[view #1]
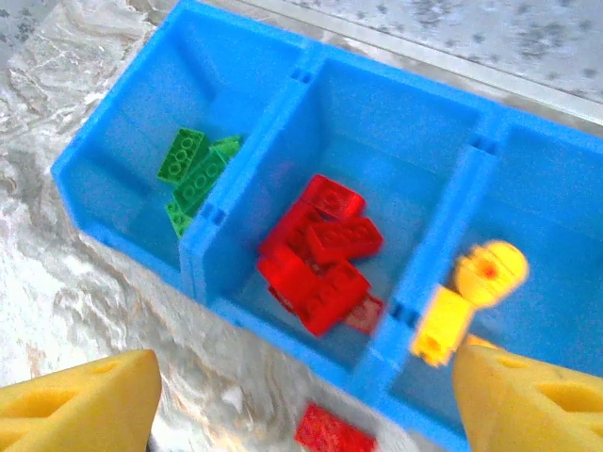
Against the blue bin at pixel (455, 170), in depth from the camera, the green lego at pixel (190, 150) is farther.
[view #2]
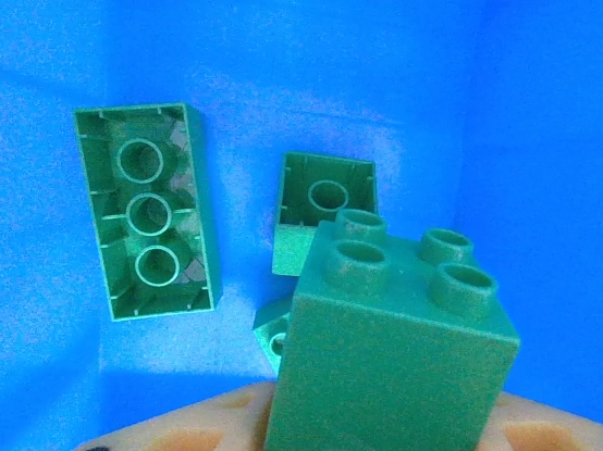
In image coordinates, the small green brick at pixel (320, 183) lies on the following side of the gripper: left.
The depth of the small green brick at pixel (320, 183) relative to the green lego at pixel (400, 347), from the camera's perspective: farther.
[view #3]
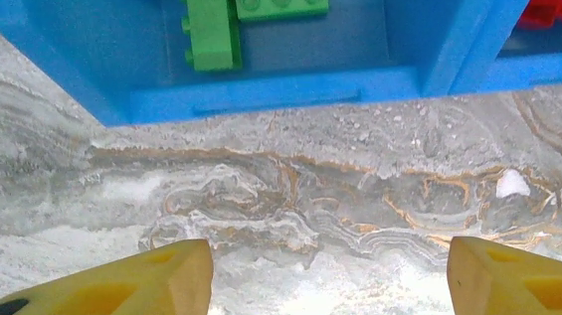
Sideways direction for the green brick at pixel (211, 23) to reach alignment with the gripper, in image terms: right.
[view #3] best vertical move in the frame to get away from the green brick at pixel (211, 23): down
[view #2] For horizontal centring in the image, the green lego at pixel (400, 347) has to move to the left.
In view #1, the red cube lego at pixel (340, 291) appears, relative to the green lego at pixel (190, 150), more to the right.
